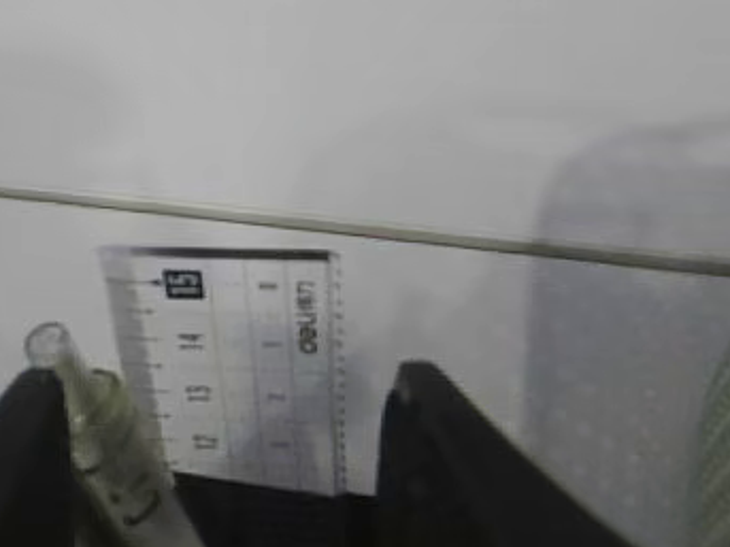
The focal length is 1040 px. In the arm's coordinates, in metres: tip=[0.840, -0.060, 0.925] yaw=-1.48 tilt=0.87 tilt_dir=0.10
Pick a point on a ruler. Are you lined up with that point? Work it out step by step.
Ruler: pixel (228, 333)
Going straight down, the gripper lands at: (220, 433)
Offset right in the picture ≈ 0.001 m
Offset up in the picture ≈ 0.009 m
Picture right, in the arm's axes = (cos(yaw), sin(yaw)) = (cos(-1.48), sin(-1.48)) = (0.091, -0.996)
Picture up, in the arm's axes = (-sin(yaw), cos(yaw)) = (0.996, 0.091)
Move = offset right × picture right + offset up × picture up = 0.001 × (0.091, -0.996) + 0.009 × (0.996, 0.091) = (0.009, 0.000) m
New position = tip + move = (0.840, -0.060) + (0.009, 0.000) = (0.849, -0.060) m
Distance to move = √(0.009² + 0.000²) = 0.009 m
Lined up (within 0.02 m)? 0.009 < 0.02, so yes
